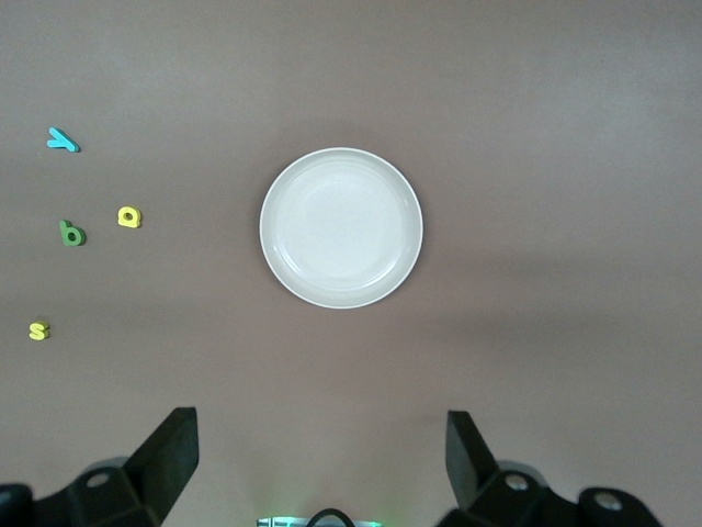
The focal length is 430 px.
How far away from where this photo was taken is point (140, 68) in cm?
49.2

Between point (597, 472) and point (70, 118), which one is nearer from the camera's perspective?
point (70, 118)

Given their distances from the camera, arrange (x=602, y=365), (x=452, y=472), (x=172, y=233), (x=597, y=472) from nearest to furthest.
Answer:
(x=452, y=472) < (x=172, y=233) < (x=602, y=365) < (x=597, y=472)

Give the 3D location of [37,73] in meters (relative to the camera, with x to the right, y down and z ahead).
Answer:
(-0.370, -0.225, 0.493)

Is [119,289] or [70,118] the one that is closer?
[70,118]

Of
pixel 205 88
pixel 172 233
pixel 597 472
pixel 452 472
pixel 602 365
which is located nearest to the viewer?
pixel 452 472

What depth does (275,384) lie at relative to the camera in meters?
0.595

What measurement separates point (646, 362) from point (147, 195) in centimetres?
70.4

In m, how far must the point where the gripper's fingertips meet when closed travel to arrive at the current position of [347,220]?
0.387

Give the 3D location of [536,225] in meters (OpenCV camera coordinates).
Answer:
(0.233, -0.050, 0.537)

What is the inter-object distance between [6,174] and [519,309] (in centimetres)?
67.7

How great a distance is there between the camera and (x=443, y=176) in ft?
1.714

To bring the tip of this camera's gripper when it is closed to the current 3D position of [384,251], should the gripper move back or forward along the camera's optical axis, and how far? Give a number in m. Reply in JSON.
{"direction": "forward", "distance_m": 0.377}

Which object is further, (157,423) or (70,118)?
(157,423)

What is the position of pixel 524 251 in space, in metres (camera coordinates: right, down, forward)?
(0.220, -0.017, 0.546)

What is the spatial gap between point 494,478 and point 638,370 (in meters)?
0.607

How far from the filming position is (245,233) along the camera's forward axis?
54.1 centimetres

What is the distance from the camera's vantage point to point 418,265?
550 millimetres

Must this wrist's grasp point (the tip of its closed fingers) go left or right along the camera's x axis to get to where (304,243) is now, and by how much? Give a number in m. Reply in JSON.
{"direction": "left", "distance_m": 0.052}

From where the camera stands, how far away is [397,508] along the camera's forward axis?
0.648m

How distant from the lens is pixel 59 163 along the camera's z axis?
51.9 centimetres

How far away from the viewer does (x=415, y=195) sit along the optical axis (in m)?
0.528

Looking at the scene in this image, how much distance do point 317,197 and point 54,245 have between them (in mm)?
350

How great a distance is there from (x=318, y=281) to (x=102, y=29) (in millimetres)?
385

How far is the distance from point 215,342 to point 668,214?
2.015ft

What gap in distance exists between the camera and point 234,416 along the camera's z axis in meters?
0.609

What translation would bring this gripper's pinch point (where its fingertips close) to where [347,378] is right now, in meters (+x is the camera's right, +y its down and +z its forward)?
(0.002, 0.098, 0.428)
